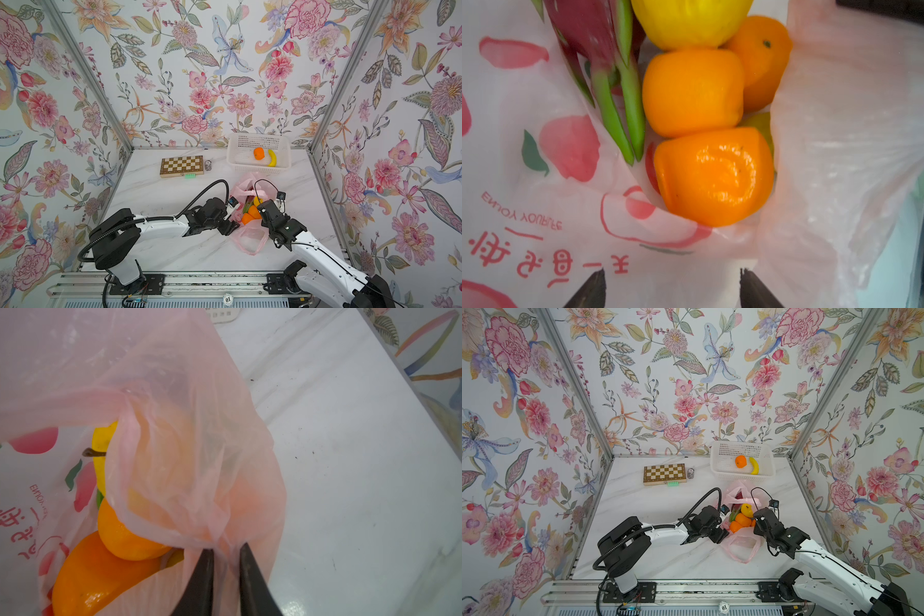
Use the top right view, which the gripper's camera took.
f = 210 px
Prompt: is the gripper right of the magenta dragon fruit at <585, 27>
Response: Yes

Prompt: how far do I still have to push forward to be even with the magenta dragon fruit at <585, 27>
Response: 92 millimetres

Prompt: How far does the yellow fruit at <687, 14> sit from the gripper fingertips?
Response: 121 millimetres

Prompt: To get the magenta dragon fruit at <585, 27> straight ahead of the gripper, up or down in its camera view?
Response: Up

